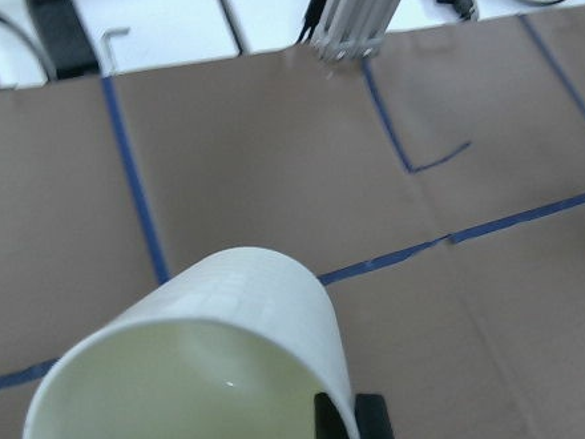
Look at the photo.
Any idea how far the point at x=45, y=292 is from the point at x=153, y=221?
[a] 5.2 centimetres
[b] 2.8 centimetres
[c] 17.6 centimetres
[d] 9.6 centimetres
d

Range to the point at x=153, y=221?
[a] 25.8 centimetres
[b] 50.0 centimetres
b

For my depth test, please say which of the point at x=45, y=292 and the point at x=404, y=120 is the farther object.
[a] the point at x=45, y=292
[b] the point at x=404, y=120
b

